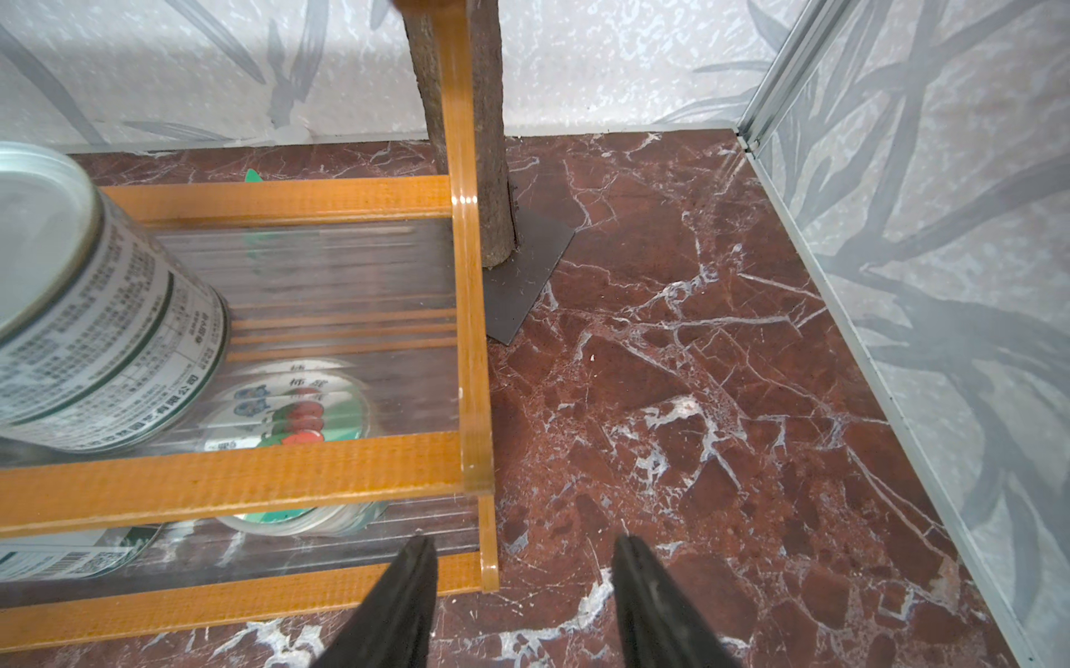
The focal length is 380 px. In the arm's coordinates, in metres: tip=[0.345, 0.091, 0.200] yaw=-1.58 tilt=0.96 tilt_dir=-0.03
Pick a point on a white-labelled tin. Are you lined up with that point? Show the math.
White-labelled tin: pixel (113, 323)
Where the gripper would land, going straight down: (515, 554)
Offset right in the image ≈ -0.121 m
Offset up in the image ≈ 0.053 m
Image right, in the arm's axes = (cos(yaw), sin(yaw)) = (cos(-1.58), sin(-1.58)) = (-0.009, -1.000)
Image up, in the arm's axes = (-sin(yaw), cos(yaw)) = (1.000, -0.009)
Move = offset right × image right + offset up × image up = -0.121 × (-0.009, -1.000) + 0.053 × (1.000, -0.009) = (0.054, 0.121) m
Target = tip + move = (0.345, 0.091) + (0.054, 0.121) = (0.399, 0.212) m
Length of the move = √(0.054² + 0.121²) = 0.133 m
Lined up (within 0.02 m)? 0.133 ≥ 0.02, so no
